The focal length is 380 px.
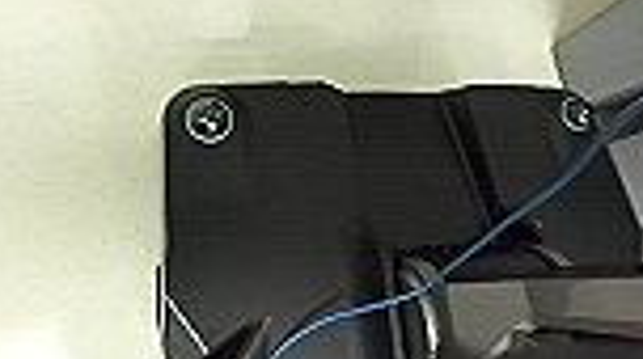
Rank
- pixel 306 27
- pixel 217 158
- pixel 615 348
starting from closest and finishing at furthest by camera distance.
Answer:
pixel 615 348, pixel 217 158, pixel 306 27

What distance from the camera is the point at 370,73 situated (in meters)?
0.86

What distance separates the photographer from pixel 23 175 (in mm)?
646

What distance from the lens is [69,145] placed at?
669 mm

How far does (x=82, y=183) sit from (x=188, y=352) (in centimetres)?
42.6

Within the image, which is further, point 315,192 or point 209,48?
point 209,48

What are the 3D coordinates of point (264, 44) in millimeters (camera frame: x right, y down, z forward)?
(-120, -285, 803)

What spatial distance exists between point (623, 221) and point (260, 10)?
29.79 inches

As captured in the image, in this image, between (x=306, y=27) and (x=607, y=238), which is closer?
(x=607, y=238)

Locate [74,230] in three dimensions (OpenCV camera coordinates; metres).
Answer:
(-0.414, 0.085, 0.644)

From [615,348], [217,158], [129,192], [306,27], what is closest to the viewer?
[615,348]

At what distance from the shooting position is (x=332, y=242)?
1.415ft

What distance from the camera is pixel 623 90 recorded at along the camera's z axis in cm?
86.9

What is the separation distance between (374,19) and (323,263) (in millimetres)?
674

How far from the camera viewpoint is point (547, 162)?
0.55m

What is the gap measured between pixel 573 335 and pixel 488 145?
337mm

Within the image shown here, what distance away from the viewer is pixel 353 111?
0.54 m

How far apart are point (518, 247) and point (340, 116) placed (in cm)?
25.5

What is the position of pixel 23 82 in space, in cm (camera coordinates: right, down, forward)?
(-52.6, -17.2, 67.3)

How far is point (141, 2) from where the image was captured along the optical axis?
29.52 inches

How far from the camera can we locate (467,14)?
3.160 ft

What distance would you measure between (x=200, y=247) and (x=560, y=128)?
534 millimetres
